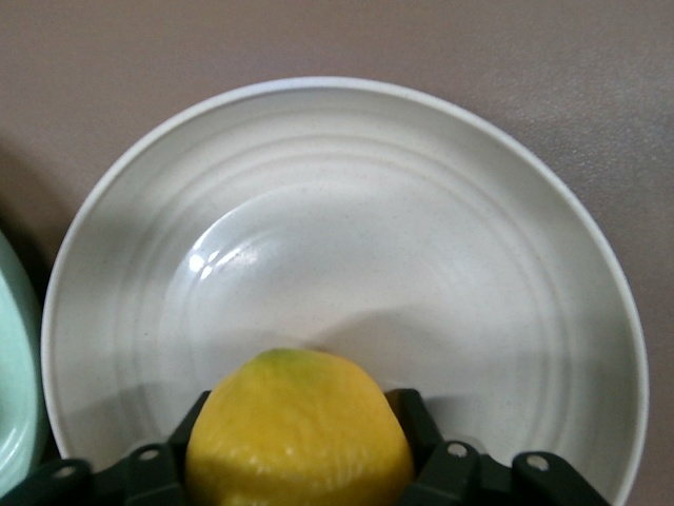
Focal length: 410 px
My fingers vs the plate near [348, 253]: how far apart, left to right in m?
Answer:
right 0.014
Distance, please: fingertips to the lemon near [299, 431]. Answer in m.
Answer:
0.068
